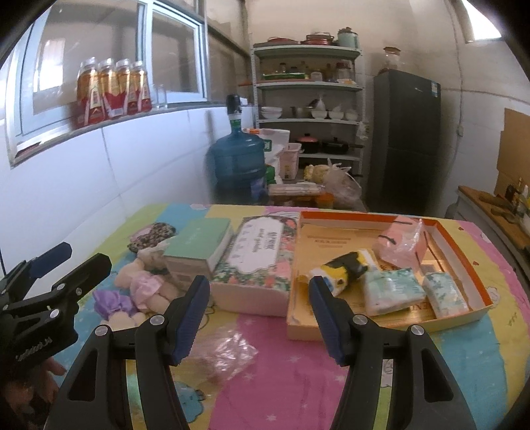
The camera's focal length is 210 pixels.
[request] What width must the gripper clear to close on the floral box located at (257, 258) in centimetres? No need to be exact. Digits only.
[reply] 8
[request] Compare the depth of the floral box located at (257, 258) and the colourful cartoon tablecloth located at (331, 380). Which is farther?
[reply] floral box
[request] Camera-to-dark fridge located at (406, 139) range in centimetres? No need to be exact. Digits only.
[reply] 130
[request] Calculate the distance from the colourful cartoon tablecloth located at (331, 380) to the dark fridge located at (406, 139). Use centimetres. No need to be exact. Digits only.
[reply] 187
[request] Work out how far the floral box located at (257, 258) is from the pink packet located at (401, 243). Use centimetres. No need to be exact. Digits only.
[reply] 21
